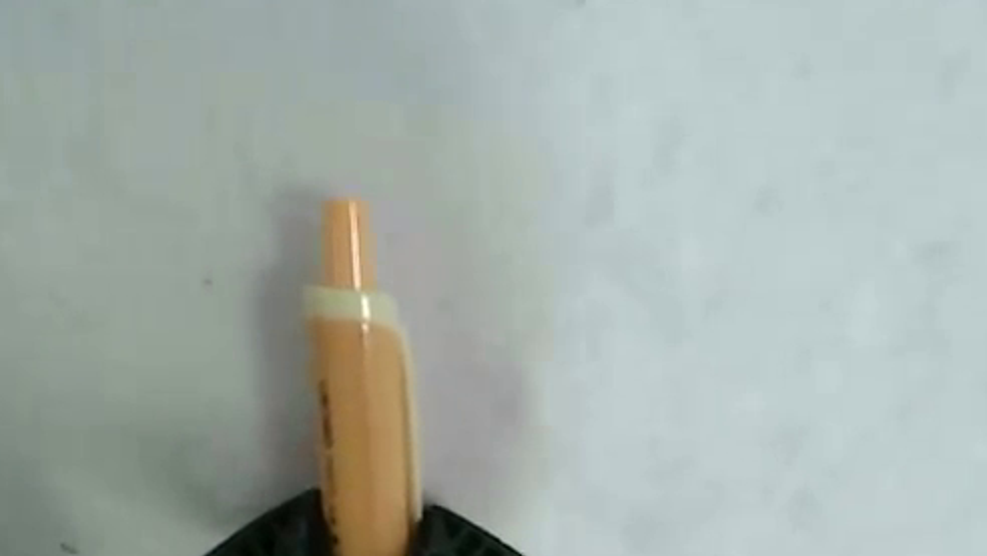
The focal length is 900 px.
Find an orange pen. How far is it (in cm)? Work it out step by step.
Location: (364, 434)
Opposite edges: (331, 540), (415, 534)
Size in the image = sqrt((415 - 331)^2 + (540 - 534)^2) = 84 px
True size: about 1.2 cm
Depth = focal length * true size / size in the image = 900 * 1.2 / 84 = 12.9 cm
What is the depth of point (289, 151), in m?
0.137
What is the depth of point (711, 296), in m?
0.149
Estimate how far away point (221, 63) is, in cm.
13.2
